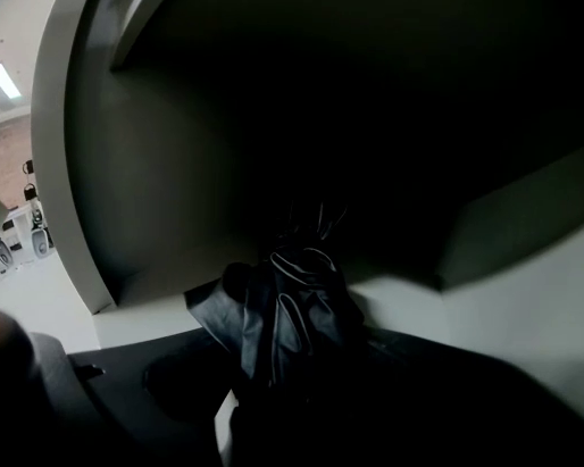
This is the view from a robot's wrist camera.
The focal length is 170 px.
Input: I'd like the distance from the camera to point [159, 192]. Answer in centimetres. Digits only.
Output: 12.5
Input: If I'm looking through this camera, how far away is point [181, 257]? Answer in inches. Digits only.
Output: 6.4
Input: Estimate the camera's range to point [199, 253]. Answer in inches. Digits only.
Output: 6.9
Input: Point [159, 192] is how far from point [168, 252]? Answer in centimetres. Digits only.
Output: 5.9
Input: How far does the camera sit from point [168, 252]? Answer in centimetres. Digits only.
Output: 14.7
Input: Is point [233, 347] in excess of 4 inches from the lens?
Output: Nope.
